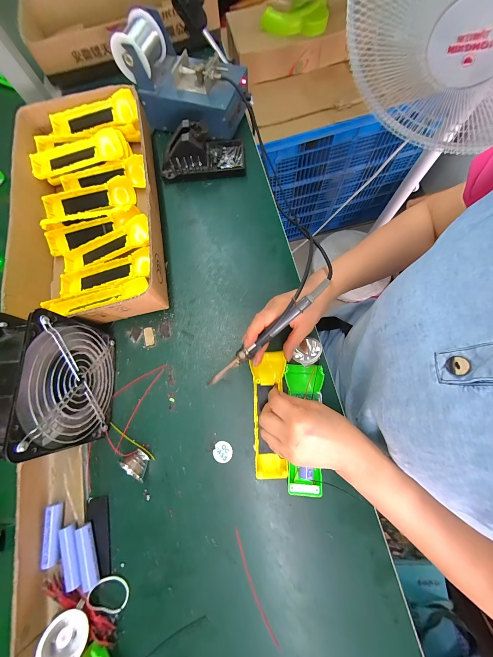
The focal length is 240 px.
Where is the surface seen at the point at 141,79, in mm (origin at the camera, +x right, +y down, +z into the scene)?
(-187, -444, 402)

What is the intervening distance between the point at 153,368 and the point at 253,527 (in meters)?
0.26

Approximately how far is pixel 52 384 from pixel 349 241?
1264mm

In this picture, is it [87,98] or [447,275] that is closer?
[447,275]

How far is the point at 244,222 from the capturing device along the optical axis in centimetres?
42.8

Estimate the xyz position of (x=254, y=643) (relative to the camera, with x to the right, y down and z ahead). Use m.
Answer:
(0.008, 0.361, 0.287)

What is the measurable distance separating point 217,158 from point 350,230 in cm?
94.9

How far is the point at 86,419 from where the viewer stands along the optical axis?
300 mm

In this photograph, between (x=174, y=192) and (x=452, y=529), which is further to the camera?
(x=174, y=192)

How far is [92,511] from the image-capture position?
326 mm

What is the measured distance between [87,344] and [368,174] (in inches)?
43.83

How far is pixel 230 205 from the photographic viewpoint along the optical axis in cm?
43.3

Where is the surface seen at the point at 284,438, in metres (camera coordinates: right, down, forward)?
(0.040, 0.116, 0.258)

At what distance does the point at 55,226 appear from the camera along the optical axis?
39.7 cm

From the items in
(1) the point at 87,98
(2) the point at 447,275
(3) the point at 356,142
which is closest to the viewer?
(2) the point at 447,275

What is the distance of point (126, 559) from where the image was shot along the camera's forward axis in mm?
313

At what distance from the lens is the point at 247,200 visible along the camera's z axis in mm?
435

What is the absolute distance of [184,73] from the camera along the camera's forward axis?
408 mm

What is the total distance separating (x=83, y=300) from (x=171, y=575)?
396 mm

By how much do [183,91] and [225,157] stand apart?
12.7 centimetres

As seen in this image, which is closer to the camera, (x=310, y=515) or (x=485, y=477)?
(x=485, y=477)

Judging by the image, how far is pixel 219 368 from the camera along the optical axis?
1.203ft

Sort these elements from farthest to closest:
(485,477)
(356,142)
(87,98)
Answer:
1. (356,142)
2. (87,98)
3. (485,477)
